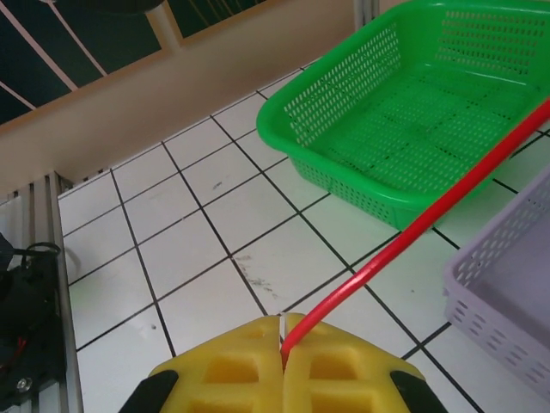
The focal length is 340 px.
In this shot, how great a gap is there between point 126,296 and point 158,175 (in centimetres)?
21.4

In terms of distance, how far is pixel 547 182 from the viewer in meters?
0.293

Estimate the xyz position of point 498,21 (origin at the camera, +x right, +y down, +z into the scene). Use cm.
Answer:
(30.4, -25.6, 45.7)

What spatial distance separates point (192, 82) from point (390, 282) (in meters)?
0.525

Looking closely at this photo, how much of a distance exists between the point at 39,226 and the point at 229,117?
0.356m

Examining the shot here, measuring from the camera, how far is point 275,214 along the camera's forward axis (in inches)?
17.07

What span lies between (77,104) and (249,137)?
30.9 cm

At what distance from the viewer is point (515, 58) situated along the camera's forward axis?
46.5cm

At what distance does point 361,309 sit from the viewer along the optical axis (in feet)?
1.079

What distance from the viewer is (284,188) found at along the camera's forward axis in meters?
0.460

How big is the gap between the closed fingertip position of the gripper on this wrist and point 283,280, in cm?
28.0

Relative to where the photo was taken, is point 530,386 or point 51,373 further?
point 51,373

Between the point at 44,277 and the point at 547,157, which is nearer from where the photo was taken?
the point at 547,157

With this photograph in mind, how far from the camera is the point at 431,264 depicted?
340mm

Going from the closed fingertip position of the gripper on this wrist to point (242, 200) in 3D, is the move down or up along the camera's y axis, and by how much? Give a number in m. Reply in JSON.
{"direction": "up", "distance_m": 0.048}

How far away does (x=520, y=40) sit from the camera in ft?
1.479

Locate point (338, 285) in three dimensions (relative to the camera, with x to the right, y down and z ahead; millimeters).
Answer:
(66, 77, 351)

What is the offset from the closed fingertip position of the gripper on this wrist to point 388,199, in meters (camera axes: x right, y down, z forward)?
(0.094, -0.044, 0.196)

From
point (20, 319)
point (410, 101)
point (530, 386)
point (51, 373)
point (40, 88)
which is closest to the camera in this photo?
point (530, 386)

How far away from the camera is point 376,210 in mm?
371

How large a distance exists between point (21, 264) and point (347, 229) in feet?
1.453

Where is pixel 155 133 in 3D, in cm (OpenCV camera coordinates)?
(-23.7, -15.2, 67.5)

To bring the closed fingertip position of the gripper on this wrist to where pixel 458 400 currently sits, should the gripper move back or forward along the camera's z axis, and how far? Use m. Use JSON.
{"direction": "forward", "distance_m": 0.171}

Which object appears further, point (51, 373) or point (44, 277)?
point (44, 277)

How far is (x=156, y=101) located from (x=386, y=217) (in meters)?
0.490

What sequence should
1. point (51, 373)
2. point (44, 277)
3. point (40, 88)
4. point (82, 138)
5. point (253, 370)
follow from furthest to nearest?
point (82, 138), point (40, 88), point (44, 277), point (51, 373), point (253, 370)

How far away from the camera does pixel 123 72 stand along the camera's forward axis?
58.9 centimetres
